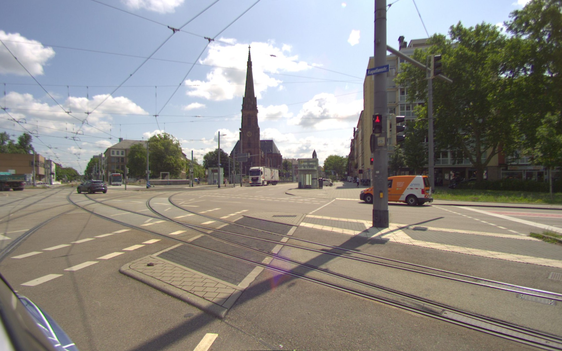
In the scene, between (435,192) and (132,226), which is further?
(435,192)

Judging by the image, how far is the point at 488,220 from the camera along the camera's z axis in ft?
36.1

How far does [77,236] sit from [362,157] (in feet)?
234

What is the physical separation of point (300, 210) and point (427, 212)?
21.2 feet

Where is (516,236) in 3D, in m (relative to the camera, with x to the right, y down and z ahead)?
(6.24, 1.56, 7.61)

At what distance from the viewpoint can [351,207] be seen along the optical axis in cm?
1764

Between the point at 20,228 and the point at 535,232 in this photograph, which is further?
the point at 20,228

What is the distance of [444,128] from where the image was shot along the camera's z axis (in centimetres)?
3603

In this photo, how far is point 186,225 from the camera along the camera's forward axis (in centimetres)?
1029

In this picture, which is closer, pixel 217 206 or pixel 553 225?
pixel 553 225

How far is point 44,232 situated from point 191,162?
5179 cm

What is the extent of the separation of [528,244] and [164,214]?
12.9m

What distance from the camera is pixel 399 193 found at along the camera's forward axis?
58.0ft

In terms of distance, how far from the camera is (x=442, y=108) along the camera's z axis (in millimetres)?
37902

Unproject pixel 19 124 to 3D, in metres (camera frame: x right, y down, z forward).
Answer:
(-17.20, -3.29, 19.56)

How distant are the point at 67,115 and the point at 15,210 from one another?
5.91 m

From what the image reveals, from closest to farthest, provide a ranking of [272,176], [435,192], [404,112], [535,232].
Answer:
[535,232]
[435,192]
[404,112]
[272,176]

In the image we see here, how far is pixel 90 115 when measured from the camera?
17835 mm

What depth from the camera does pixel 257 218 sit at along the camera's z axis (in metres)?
11.4

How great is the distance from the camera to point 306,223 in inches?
396

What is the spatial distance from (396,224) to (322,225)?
7.51 feet

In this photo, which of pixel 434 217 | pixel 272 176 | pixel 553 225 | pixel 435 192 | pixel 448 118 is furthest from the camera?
pixel 272 176

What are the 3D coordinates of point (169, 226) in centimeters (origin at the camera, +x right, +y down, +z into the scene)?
(-373, 176, 1022)
